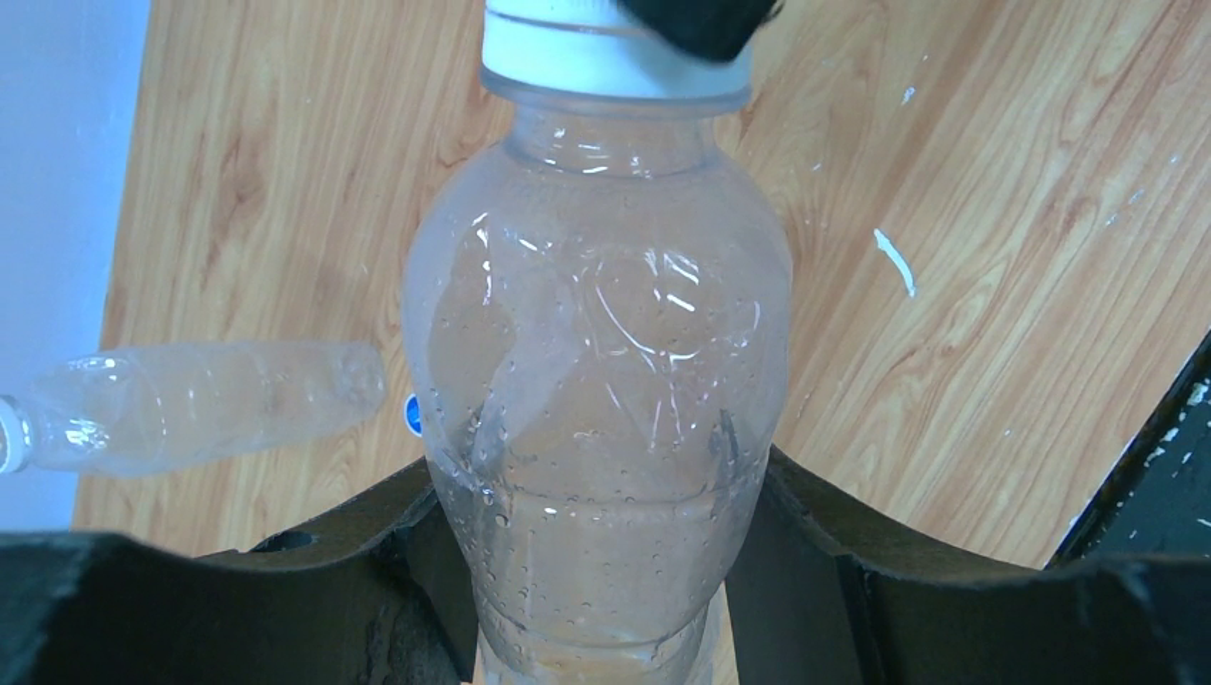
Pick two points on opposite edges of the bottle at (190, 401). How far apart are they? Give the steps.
Physical span ≈ 6.0 cm
Edges: (186, 345), (196, 464)
Apparent span = √((196 − 186)² + (464 − 345)²) = 119 px
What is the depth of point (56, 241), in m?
0.526
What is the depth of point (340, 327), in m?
0.429
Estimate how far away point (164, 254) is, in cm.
51.4
